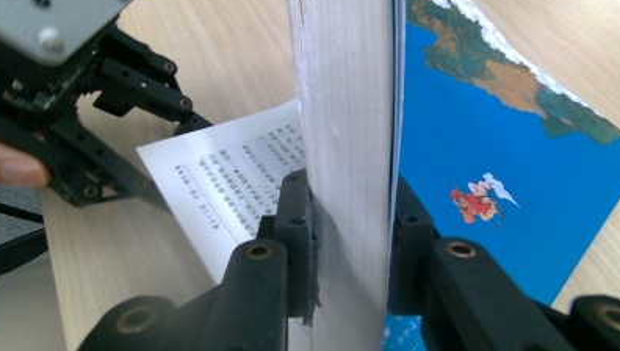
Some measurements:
depth check: the blue illustrated cover located at (487,160) vs pixel (398,207), which is farther
A. the blue illustrated cover located at (487,160)
B. pixel (398,207)

A.

pixel (439,118) further from lens than pixel (229,138)
A. No
B. Yes

B.

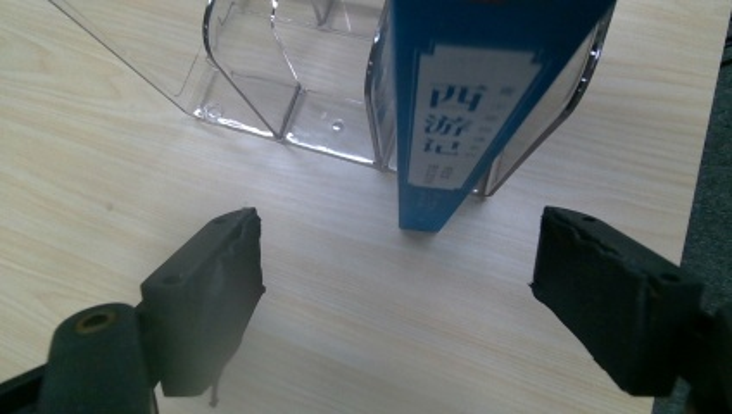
depth check: pixel (83,99) vs pixel (449,226), which is farther
A. pixel (83,99)
B. pixel (449,226)

A.

